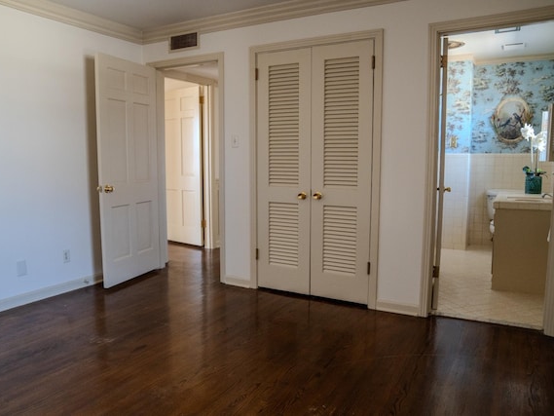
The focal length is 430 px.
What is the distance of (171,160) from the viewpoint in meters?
6.02

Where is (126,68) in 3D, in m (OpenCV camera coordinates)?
(-1.41, -1.30, 4.04)

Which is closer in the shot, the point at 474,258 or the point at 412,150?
the point at 412,150

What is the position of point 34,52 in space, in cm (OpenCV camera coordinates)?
(-197, -127, 351)

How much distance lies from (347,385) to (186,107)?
4.41 meters

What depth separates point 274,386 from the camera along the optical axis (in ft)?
7.56

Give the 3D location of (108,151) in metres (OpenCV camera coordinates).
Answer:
(-1.51, -0.51, 3.87)

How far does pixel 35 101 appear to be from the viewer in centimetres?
353

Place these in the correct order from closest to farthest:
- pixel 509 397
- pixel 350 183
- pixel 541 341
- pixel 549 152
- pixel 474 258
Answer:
pixel 509 397, pixel 541 341, pixel 350 183, pixel 549 152, pixel 474 258

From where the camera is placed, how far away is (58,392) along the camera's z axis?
2.24m

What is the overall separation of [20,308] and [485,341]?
3.48 m

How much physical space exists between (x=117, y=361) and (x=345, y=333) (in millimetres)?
1487

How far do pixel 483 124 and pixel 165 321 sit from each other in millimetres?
5009

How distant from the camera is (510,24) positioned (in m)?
2.88

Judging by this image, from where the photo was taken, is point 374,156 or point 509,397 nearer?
point 509,397

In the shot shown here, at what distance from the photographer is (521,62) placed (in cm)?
572

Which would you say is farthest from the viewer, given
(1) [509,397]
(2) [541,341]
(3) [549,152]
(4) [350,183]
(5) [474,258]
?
(5) [474,258]

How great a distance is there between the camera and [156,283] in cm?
419

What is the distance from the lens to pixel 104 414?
2.04 m

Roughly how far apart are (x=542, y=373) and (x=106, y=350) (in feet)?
8.49

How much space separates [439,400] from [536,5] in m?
2.50

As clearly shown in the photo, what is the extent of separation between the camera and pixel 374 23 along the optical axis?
330cm

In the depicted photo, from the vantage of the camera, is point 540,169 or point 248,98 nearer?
point 248,98
